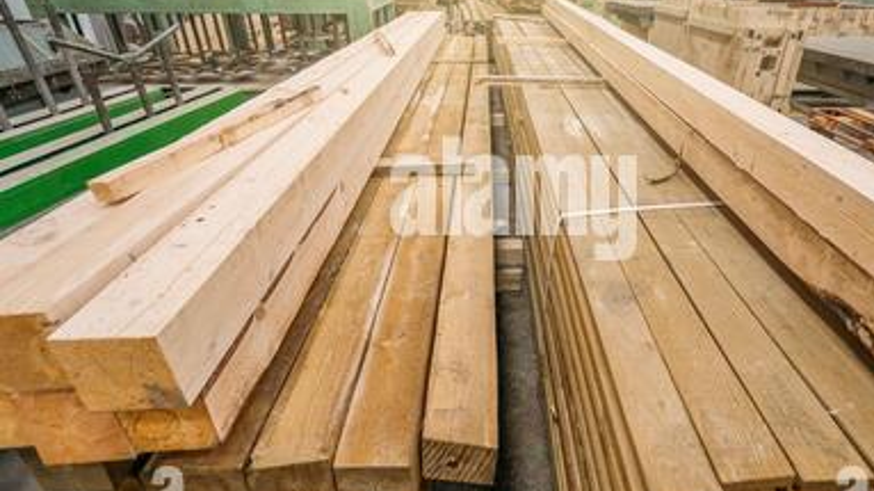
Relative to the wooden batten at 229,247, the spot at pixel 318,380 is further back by 20 cm.
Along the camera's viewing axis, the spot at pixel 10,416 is 125 cm out.
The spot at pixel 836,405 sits 134 cm from the camera.
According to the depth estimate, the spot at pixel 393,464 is 133 cm from the camera.
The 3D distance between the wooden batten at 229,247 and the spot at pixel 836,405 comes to 147 cm.
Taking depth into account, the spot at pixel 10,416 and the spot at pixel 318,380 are 64 cm apart.
